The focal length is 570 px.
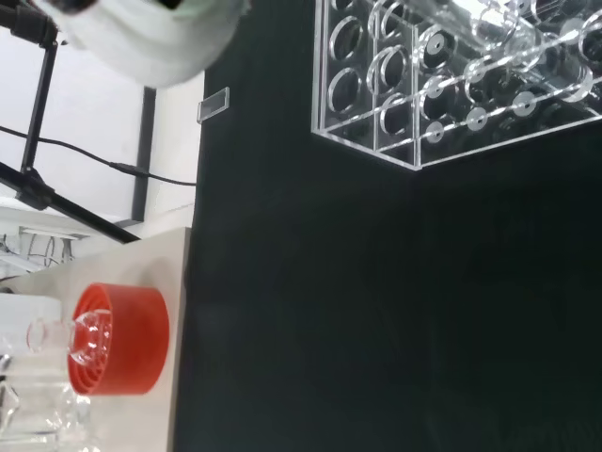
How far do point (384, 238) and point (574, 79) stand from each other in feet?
0.401

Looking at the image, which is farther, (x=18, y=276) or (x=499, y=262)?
(x=18, y=276)

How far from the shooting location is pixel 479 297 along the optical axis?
260 mm

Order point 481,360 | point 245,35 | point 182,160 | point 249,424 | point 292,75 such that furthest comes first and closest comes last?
1. point 182,160
2. point 245,35
3. point 292,75
4. point 249,424
5. point 481,360

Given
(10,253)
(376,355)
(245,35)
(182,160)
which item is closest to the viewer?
(376,355)

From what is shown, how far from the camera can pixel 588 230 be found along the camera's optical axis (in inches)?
9.00

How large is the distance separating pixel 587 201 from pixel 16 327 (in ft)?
1.950

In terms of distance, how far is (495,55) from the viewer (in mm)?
206

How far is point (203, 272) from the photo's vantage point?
1.452ft

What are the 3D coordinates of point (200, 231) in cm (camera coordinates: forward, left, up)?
(45.7, 8.2, -0.4)

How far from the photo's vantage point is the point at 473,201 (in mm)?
270

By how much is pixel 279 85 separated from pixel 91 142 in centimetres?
192.8

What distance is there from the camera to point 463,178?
277 mm

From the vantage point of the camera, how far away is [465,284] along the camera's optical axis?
0.874ft

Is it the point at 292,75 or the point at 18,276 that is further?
the point at 18,276

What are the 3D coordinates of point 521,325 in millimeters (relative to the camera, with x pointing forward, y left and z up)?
(242, -91, -41)

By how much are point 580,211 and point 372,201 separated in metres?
0.115

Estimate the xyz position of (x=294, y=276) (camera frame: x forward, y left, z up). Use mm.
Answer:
(359, 6, -31)

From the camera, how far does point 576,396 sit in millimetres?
221

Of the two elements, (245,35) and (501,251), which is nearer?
(501,251)

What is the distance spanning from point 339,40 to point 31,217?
93.27 inches

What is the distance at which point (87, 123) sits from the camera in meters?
2.158

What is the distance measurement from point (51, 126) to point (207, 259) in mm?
1874
